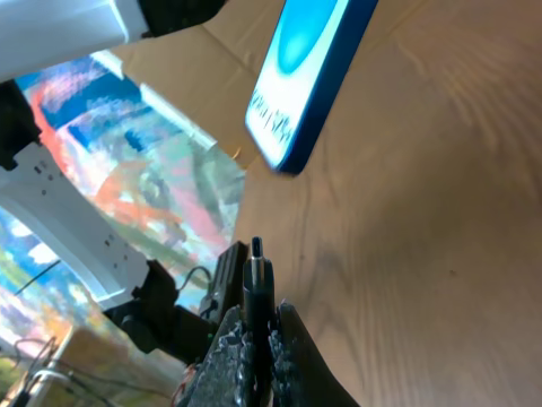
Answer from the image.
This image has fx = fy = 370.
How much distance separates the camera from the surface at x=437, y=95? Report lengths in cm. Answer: 48.6 cm
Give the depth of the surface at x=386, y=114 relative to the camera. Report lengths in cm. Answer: 55.9 cm
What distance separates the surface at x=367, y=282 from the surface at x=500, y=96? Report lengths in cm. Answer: 23.9 cm
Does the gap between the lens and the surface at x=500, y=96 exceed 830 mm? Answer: nope
